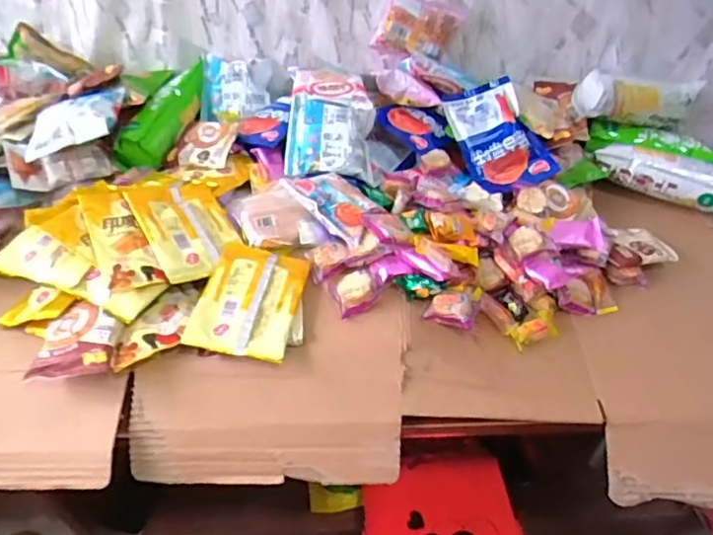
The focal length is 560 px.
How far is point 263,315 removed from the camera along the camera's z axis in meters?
0.607

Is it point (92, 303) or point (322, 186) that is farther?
point (322, 186)

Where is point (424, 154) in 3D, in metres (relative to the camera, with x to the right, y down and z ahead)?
(0.097, -0.160, 0.784)

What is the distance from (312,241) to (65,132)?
1.140 feet

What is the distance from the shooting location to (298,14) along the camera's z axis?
33.58 inches

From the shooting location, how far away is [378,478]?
57.0 cm

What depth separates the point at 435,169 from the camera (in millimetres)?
771

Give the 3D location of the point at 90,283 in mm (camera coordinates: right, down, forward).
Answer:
(-282, 17, 611)

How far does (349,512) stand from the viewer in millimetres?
843

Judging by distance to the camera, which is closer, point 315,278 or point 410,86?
point 315,278

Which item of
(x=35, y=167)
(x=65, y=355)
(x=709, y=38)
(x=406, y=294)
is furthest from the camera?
(x=709, y=38)

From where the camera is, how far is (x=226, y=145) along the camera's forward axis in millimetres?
792

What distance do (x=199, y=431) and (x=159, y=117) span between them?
0.479m

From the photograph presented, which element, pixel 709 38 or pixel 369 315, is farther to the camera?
pixel 709 38

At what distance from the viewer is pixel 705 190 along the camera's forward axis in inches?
30.91

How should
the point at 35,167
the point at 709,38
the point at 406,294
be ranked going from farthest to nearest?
1. the point at 709,38
2. the point at 35,167
3. the point at 406,294

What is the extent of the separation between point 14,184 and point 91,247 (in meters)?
0.211

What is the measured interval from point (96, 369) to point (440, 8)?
64.5 cm

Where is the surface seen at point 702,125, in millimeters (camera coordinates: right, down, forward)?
(608, -248, 942)

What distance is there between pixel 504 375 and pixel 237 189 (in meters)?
0.435

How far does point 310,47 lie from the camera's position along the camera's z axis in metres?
0.883

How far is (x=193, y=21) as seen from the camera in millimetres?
868

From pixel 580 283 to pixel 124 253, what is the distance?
0.537m
